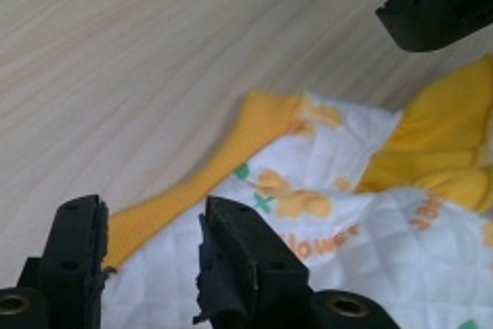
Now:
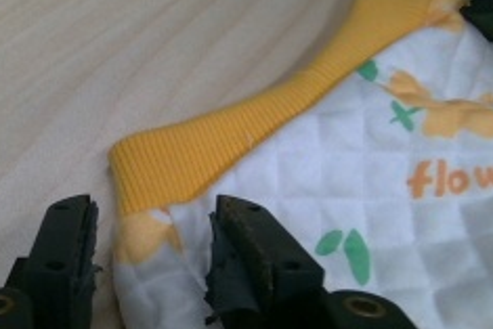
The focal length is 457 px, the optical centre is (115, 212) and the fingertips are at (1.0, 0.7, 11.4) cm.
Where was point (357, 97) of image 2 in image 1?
[231, 191]
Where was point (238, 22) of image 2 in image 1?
[153, 132]
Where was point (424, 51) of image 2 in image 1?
[285, 153]
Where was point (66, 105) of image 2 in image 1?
[22, 207]
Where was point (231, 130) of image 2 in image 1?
[144, 219]
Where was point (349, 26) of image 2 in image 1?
[233, 134]
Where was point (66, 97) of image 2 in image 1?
[22, 200]
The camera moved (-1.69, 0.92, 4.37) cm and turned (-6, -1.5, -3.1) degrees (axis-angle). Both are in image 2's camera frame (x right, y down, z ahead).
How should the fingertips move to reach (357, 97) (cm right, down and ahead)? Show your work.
Same point in image 1: (231, 191)
Lens distortion: small
With the camera's turn undone = (231, 191) rotated by (6, 1.5, 3.1) degrees = (247, 149)
Shift in x = 247 − 357 = -110 px
Pixels from centre = 247 − 115 = 132 px
Depth = (focal length × move right − pixels from centre × move ahead) / shift = (457 × (-1.69) − 132 × 4.37) / (-110) = (-772.33 − 576.84) / (-110) = -1349.17 / (-110) = 12.3 cm
Right of the camera = (x − centre x) × depth / focal length = (357 − 115) × 12.3 / 457 = 6.5 cm
Down from the camera = (y − centre y) × depth / focal length = (97 − 212) × 12.3 / 457 = -3.1 cm
From the fingertips = (right, down, depth) − fingertips = (6.5, -3.1, 12.3) − (1.0, 0.7, 11.4) = (5.5, -3.8, 0.9) cm
Between the fingers? no
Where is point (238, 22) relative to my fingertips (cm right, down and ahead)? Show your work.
Same point in image 1: (153, 132)
Lens distortion: small
With the camera's turn undone = (153, 132) rotated by (6, 1.5, 3.1) degrees = (172, 84)
Shift in x = 172 − 238 = -66 px
Pixels from centre = 172 − 115 = 57 px
Depth = (focal length × move right − pixels from centre × move ahead) / shift = (457 × (-1.69) − 57 × 4.37) / (-66) = (-772.33 − 249.09) / (-66) = -1021.42 / (-66) = 15.5 cm
Right of the camera = (x − centre x) × depth / focal length = (238 − 115) × 15.5 / 457 = 4.2 cm
Down from the camera = (y − centre y) × depth / focal length = (22 − 212) × 15.5 / 457 = -6.4 cm
From the fingertips = (right, down, depth) − fingertips = (4.2, -6.4, 15.5) − (1.0, 0.7, 11.4) = (3.2, -7.1, 4.1) cm
Between the fingers? no
